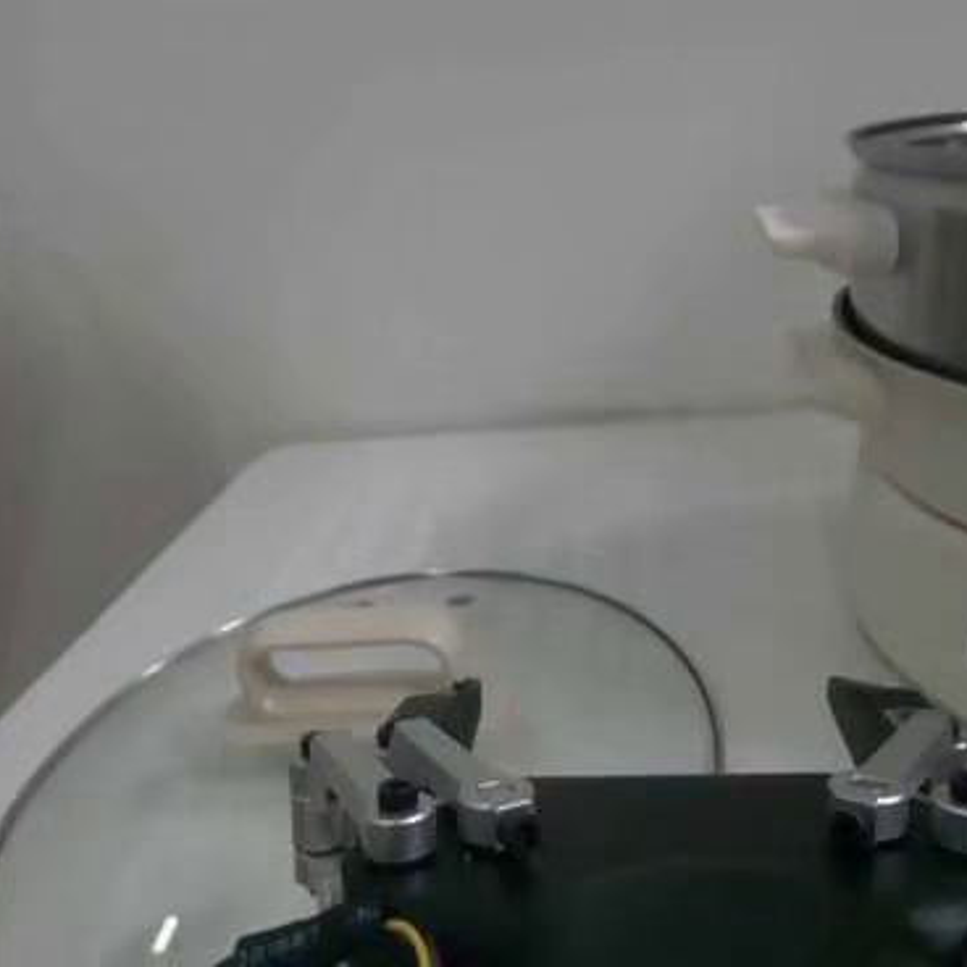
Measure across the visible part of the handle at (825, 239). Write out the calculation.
True size ≈ 4.7 cm
Edge pixels: (765, 239), (899, 239)
Size in pixels = 899 - 765 = 134 px
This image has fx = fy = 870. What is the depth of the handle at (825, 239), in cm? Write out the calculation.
Depth = focal length × true size / size in pixels = 870 × 4.7 / 134 = 30.5 cm
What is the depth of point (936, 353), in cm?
29.8
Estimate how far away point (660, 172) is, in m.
0.61
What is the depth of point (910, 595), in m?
0.35
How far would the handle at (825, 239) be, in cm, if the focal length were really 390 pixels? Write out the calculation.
Depth = focal length × true size / size in pixels = 390 × 4.7 / 134 = 13.7 cm
